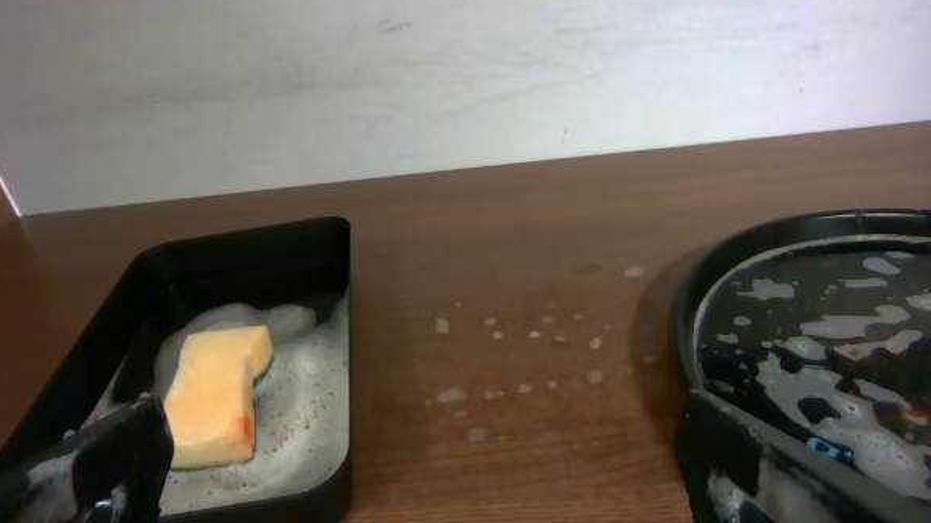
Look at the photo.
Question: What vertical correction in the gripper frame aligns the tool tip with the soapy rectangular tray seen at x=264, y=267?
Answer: down by 0.148 meters

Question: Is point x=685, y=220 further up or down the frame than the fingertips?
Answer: up

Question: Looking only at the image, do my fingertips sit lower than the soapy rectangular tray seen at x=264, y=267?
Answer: yes

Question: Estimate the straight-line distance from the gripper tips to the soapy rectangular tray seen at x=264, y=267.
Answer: 0.381 meters

